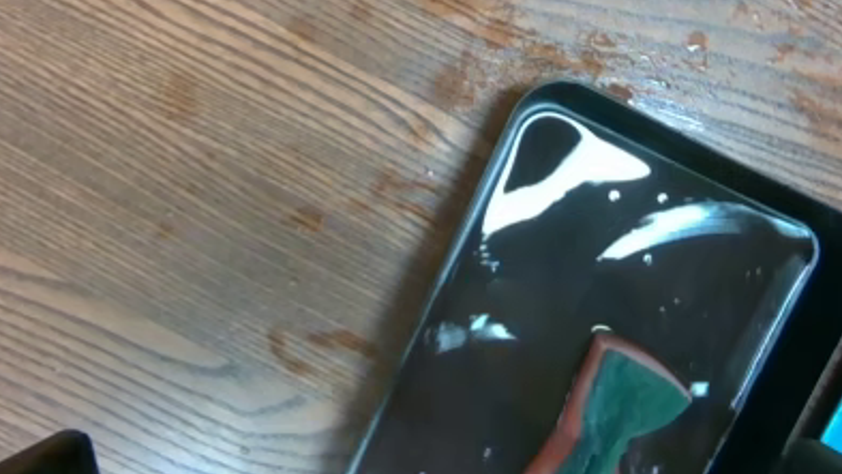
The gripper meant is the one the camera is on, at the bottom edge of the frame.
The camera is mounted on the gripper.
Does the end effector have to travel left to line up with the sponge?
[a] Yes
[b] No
b
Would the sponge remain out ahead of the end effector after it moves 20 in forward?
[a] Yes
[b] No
b
